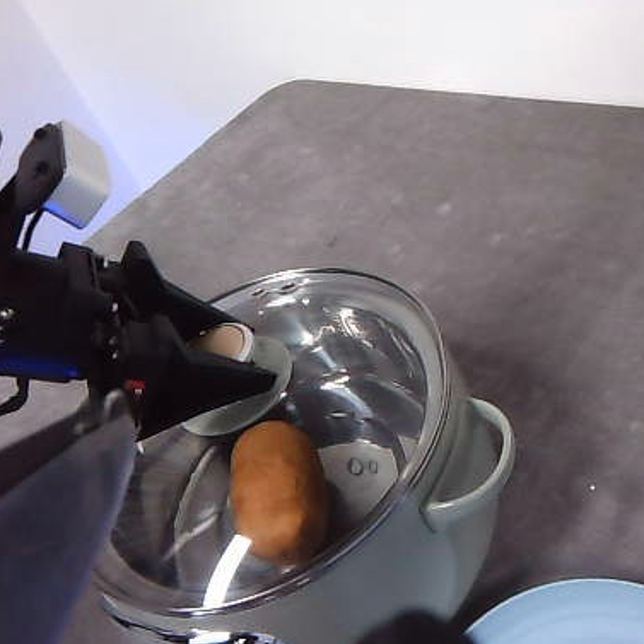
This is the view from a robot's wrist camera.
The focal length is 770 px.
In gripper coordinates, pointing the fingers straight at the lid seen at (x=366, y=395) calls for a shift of 1 in left and 8 in down.
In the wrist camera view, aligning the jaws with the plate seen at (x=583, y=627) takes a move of 4 in right and 11 in down.
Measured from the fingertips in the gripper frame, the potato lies 3 in left, 8 in down and 10 in forward.
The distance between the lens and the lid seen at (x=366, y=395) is 21 in.
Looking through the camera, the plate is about 17 in away.
